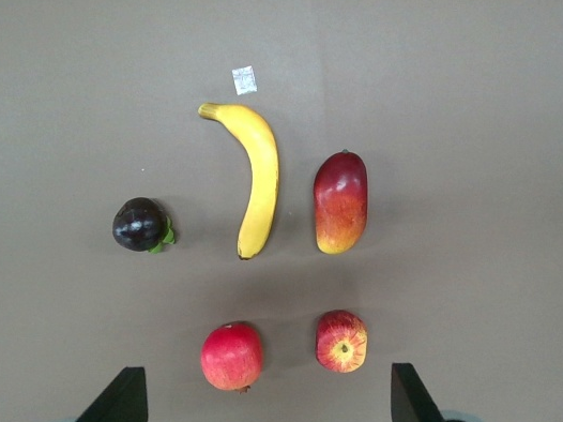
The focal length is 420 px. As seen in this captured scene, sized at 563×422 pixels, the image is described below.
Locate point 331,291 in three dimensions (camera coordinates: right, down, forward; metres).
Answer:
(0.065, 0.106, 0.539)

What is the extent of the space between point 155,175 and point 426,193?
337mm

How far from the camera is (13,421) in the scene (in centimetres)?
57.2

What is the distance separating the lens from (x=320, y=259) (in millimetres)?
532

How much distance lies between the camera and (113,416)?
124mm

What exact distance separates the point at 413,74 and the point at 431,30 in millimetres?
54

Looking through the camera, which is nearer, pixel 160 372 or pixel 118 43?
pixel 118 43

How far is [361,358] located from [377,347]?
0.073 metres

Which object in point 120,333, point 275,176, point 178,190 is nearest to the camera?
point 275,176

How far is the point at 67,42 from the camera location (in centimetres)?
48.6

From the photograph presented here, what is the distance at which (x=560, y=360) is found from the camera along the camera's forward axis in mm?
556

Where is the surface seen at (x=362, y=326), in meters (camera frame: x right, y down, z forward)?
(0.099, 0.141, 0.501)

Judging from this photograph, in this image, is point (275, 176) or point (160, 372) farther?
point (160, 372)

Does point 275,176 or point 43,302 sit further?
point 43,302

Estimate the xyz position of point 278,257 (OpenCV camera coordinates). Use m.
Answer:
(-0.003, 0.060, 0.531)

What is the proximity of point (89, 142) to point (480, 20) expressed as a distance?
0.487 meters

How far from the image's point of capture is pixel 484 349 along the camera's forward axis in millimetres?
553

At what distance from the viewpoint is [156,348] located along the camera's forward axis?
21.78 inches

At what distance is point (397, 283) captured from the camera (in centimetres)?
53.6

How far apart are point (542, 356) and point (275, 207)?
0.425 m

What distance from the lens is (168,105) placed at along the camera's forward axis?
49.8cm

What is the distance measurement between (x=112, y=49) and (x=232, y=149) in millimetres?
177

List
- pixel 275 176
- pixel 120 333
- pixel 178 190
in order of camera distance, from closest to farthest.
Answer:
1. pixel 275 176
2. pixel 178 190
3. pixel 120 333
